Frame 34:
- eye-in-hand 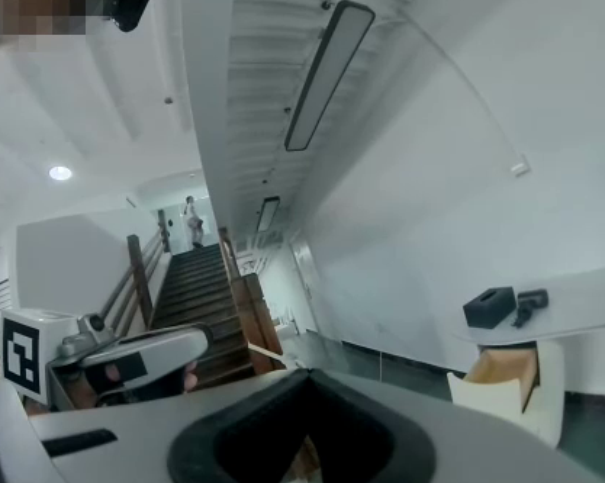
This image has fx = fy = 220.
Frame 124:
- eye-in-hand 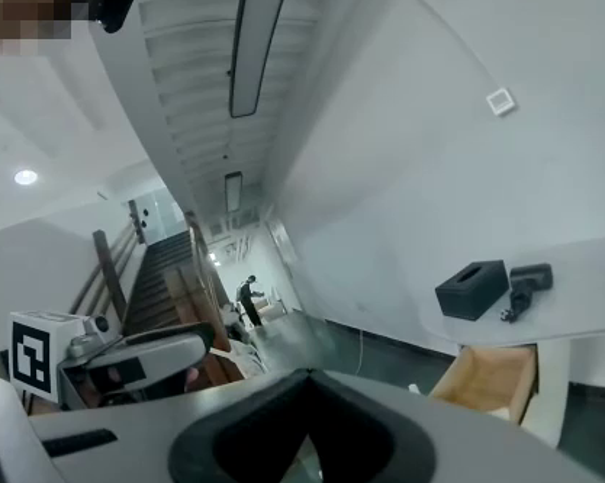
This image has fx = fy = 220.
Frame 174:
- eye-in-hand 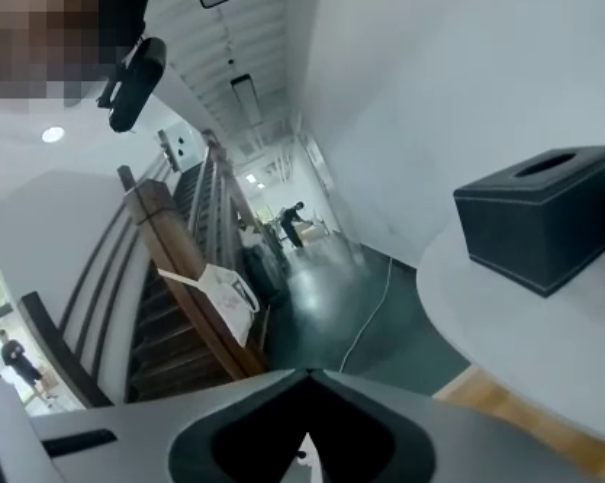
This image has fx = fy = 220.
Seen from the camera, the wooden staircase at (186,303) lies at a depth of 0.90 meters.
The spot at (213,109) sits 2.75 meters from the camera.
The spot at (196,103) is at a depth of 2.13 meters.
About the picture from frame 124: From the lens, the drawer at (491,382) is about 0.45 meters away.
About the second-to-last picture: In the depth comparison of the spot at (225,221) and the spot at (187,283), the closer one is the spot at (187,283).
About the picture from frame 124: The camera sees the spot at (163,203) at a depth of 5.77 meters.
